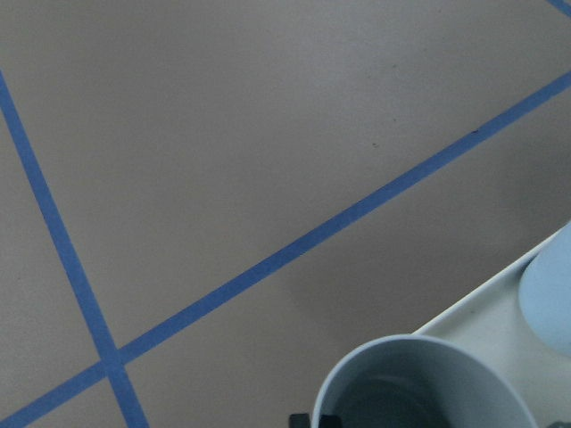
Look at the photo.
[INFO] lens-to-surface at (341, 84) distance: 0.30 meters
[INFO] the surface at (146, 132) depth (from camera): 0.30 meters
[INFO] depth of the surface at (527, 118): 0.28 meters
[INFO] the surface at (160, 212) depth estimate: 0.27 meters
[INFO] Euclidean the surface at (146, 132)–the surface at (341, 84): 0.14 meters
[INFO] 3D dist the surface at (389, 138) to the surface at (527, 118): 0.09 meters
